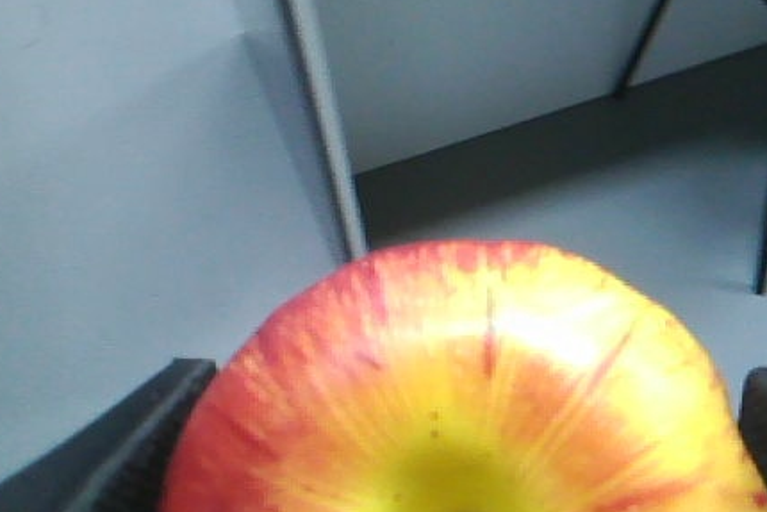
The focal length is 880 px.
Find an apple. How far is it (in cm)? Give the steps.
Pixel: (470, 466)
Edges: (173, 452), (746, 452)
Size in pixels = 746 − 173 = 573 px
Real size ≈ 6.5 cm
Distance from the camera = focal length × real size / size in pixels = 880 × 6.5 / 573 = 10.0 cm
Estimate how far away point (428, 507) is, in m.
0.098
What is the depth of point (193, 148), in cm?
165.3
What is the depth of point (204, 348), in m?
1.385
